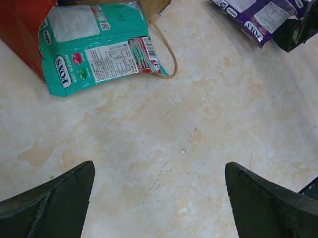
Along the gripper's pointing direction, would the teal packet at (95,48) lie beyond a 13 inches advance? No.
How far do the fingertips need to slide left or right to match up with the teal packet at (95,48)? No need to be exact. Around 3 inches left.
